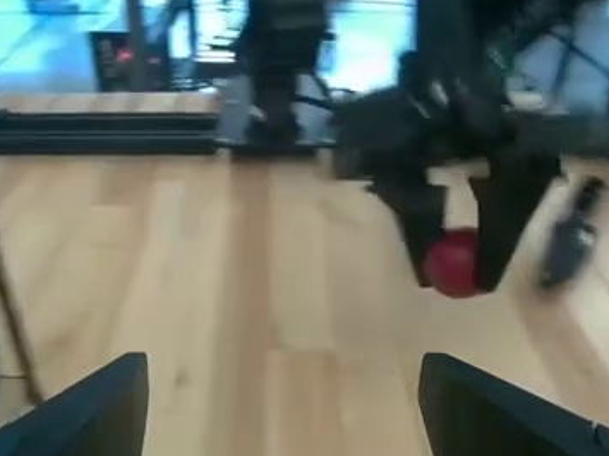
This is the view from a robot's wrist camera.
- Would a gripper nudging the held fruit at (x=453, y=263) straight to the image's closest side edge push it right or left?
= right
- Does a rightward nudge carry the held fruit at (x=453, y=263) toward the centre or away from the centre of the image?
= away from the centre
